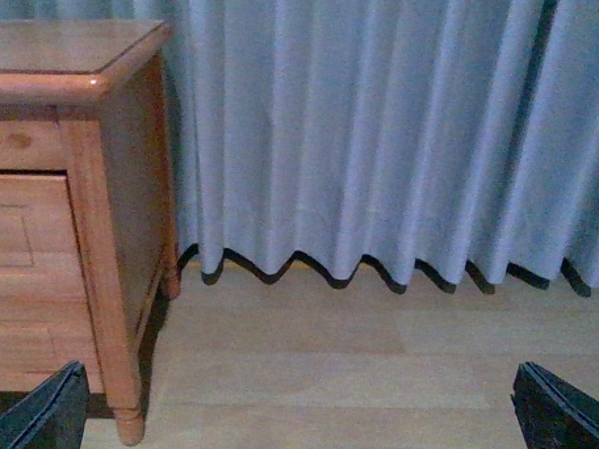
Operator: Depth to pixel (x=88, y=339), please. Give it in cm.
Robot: Approx. 58.9 cm.
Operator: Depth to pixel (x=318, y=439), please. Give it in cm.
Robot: Approx. 73.9 cm.
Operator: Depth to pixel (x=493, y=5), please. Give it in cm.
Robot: Approx. 87.6 cm.
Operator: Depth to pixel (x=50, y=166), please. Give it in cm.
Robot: Approx. 49.6 cm.
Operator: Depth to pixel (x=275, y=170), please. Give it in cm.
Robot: Approx. 95.5 cm.
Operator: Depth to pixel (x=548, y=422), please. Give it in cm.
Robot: Approx. 9.1 cm.
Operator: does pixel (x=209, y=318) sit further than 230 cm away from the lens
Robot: No.
